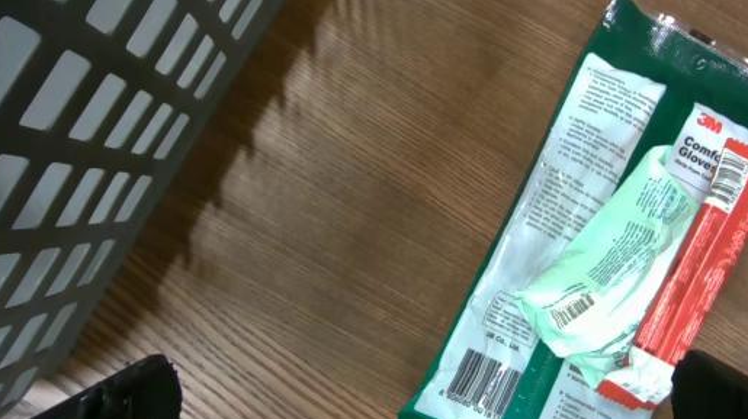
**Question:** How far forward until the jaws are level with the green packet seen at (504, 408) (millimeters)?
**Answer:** 122 mm along the approach axis.

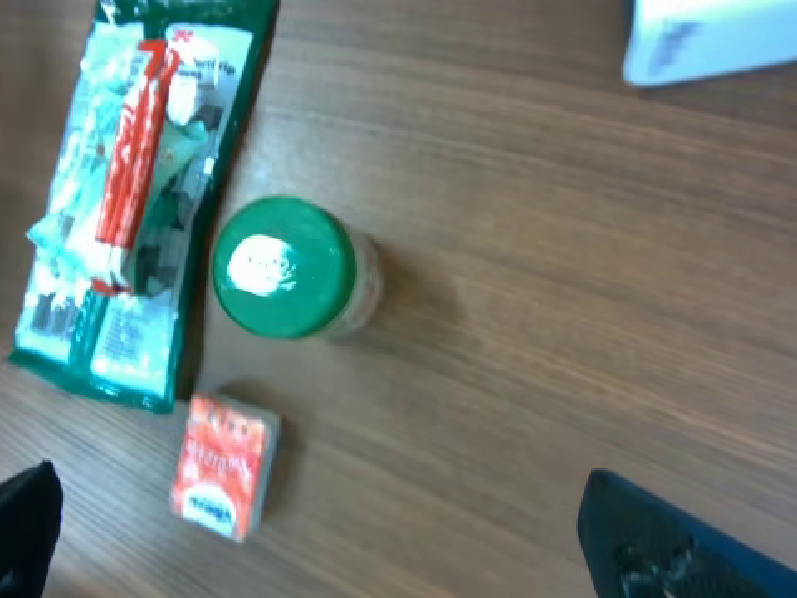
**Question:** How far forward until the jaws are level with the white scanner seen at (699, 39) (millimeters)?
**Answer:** 189 mm along the approach axis.

